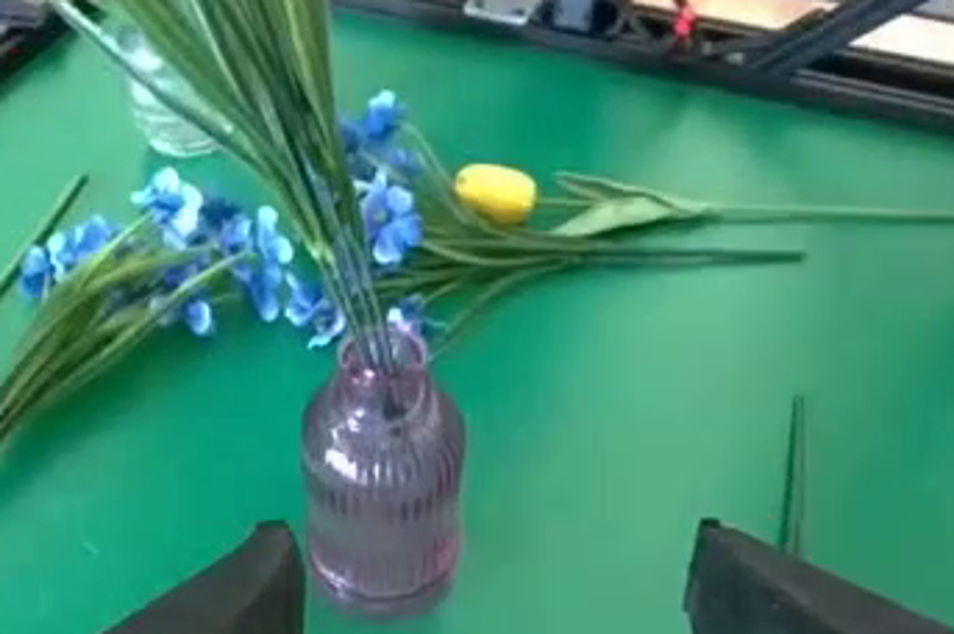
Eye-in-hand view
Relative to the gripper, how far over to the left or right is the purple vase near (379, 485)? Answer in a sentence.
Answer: The lateral offset of the purple vase near (379, 485) from the gripper fingertips is 25 mm to the left.
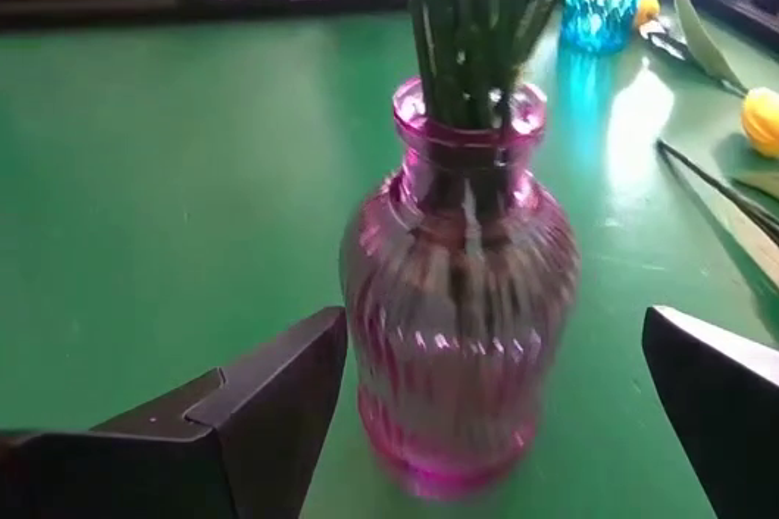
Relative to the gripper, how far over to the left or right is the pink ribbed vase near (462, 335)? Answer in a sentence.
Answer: The lateral offset of the pink ribbed vase near (462, 335) from the gripper fingertips is 11 mm to the left.
